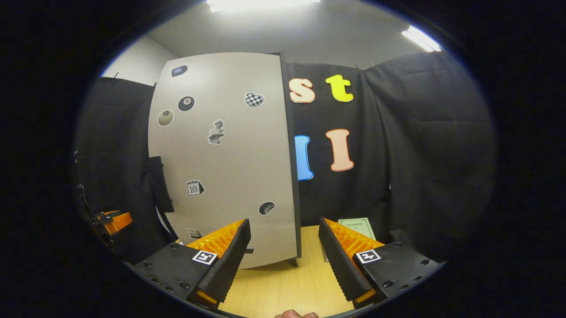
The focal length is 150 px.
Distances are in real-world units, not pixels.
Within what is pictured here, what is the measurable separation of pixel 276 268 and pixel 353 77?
5.008ft

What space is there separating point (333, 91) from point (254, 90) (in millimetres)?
815

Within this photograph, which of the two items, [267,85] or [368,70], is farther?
[368,70]

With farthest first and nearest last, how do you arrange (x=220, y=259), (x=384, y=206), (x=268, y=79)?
(x=384, y=206) > (x=268, y=79) > (x=220, y=259)

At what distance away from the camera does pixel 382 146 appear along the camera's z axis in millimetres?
768

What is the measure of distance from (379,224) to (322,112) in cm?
99.9

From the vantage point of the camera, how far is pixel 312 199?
2.924ft

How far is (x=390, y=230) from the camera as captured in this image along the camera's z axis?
63.9 cm

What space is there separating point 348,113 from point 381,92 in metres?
0.346

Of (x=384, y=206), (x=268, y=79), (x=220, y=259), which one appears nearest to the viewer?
(x=220, y=259)

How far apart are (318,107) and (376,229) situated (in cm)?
109.4

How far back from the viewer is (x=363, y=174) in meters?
0.874

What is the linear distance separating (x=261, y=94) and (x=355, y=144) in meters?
0.801

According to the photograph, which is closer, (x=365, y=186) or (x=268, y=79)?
(x=268, y=79)

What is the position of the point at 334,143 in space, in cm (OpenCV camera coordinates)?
(33.9, -14.2, 88.5)

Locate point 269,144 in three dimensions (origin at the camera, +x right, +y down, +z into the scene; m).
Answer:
(-0.034, -0.049, 0.337)

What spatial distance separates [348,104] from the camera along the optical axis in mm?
879

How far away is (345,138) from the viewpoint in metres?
0.886

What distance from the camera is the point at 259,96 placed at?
0.316m

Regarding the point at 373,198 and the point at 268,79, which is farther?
the point at 373,198

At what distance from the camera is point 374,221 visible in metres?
0.804

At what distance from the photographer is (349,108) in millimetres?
880

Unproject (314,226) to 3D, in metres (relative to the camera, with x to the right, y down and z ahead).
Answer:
(0.195, 0.463, 0.798)
